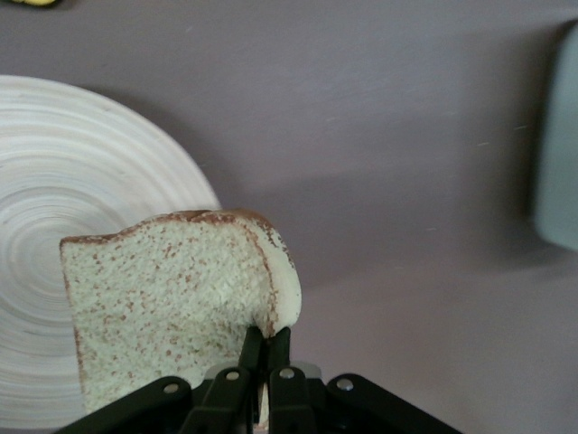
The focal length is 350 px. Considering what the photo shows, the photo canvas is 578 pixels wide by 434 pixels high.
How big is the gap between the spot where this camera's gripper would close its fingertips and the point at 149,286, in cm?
6.4

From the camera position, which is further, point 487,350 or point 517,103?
point 487,350

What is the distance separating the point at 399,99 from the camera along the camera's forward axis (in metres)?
0.346

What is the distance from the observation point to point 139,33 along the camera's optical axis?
28.5 centimetres

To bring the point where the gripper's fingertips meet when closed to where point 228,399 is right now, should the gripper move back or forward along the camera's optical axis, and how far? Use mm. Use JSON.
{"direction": "back", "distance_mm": 61}

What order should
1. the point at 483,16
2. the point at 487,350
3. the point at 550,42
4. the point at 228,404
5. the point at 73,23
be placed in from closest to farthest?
the point at 228,404, the point at 73,23, the point at 483,16, the point at 550,42, the point at 487,350

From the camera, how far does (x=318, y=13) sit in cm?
31.0

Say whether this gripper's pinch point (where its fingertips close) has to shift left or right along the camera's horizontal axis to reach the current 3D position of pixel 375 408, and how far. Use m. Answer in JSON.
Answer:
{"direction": "right", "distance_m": 0.034}

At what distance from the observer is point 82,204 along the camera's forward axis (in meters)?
0.298

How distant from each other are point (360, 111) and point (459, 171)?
0.436 feet

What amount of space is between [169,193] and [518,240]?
40.2 centimetres

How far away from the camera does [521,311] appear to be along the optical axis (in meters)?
0.451

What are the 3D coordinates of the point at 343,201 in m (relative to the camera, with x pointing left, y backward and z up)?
(-0.054, -0.360, 0.018)

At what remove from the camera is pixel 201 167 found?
323 mm

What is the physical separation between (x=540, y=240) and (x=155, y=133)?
0.453 metres

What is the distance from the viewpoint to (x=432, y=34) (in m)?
0.336

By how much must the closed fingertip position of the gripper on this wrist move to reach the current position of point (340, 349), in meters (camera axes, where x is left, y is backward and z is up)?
(-0.068, -0.240, -0.092)

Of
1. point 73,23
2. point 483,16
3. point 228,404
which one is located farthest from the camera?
point 483,16

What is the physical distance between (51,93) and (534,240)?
0.518 metres

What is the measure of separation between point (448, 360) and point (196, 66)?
446 millimetres

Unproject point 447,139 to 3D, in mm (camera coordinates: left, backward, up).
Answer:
(-165, -368, 83)

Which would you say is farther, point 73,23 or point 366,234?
point 366,234

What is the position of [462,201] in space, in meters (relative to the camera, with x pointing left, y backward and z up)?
(-0.193, -0.390, 0.019)

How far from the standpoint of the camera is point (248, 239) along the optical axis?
154 mm

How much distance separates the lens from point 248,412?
0.116 meters

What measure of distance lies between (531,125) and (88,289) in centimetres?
44.7

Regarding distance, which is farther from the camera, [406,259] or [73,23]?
[406,259]
